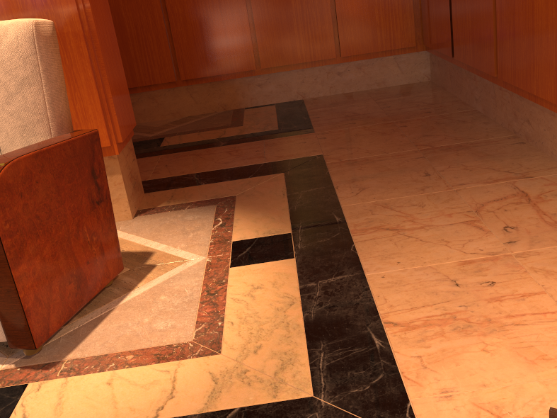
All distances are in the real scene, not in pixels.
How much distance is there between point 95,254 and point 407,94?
10.1ft

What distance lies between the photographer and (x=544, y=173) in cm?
274

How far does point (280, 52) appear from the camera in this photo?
4811 millimetres

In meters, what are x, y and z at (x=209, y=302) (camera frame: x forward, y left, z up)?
(2.11, 0.23, -0.31)

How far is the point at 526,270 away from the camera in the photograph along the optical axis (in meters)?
1.99

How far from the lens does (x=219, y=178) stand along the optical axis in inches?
133

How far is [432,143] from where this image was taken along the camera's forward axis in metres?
3.40

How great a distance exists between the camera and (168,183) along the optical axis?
11.2ft

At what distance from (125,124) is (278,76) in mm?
2215

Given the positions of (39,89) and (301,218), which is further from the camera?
(301,218)

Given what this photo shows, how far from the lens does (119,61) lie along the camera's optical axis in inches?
117

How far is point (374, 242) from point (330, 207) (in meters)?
0.43

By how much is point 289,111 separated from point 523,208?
2495mm

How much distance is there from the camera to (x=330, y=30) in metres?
4.77

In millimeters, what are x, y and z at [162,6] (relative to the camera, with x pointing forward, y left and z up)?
(4692, 869, 1520)

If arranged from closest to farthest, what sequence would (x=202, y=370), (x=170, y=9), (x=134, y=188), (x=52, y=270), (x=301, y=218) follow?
(x=202, y=370), (x=52, y=270), (x=301, y=218), (x=134, y=188), (x=170, y=9)

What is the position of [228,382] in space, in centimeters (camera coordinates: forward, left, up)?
(168, 13, -46)

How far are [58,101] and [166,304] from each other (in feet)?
2.56

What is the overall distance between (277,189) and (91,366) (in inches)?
56.4

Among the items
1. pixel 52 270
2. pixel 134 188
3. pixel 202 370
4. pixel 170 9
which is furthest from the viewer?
pixel 170 9

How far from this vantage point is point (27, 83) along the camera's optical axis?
6.86ft

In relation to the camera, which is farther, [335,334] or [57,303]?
[57,303]

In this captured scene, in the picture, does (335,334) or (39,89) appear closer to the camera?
(335,334)
